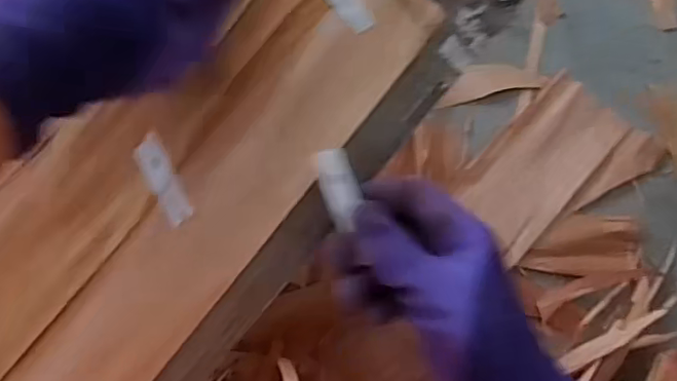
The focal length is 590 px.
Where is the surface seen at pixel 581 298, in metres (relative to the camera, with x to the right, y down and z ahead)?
(0.530, 0.235, 1.276)

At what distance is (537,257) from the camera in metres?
1.252

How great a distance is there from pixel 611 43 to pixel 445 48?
122.7cm

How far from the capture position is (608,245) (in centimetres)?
126.3

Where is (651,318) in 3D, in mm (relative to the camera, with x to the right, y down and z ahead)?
(599, 245, 1121)

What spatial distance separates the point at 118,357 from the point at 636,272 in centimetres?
118.4

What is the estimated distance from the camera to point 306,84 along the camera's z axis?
1.145 feet

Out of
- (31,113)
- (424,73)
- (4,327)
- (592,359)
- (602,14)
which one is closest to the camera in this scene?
(31,113)

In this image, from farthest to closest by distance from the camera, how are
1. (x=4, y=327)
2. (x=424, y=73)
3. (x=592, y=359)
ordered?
(x=592, y=359) > (x=424, y=73) > (x=4, y=327)

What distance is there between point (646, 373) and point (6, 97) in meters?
1.106

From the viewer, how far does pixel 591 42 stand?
1428 millimetres

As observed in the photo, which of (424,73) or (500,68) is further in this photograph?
(500,68)

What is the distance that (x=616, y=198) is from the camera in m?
1.315

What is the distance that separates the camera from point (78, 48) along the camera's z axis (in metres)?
0.213

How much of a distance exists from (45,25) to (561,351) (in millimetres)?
1204

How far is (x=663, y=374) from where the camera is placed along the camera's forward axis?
3.254 ft

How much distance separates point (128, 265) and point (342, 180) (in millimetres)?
125

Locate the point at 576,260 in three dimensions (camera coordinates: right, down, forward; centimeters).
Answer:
(50.7, 14.9, 124.9)

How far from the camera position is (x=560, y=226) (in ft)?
4.121

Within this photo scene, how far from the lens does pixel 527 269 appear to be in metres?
1.247

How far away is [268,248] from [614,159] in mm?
1166

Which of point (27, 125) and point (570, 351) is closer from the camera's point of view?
point (27, 125)

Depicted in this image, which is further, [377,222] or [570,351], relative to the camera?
[570,351]
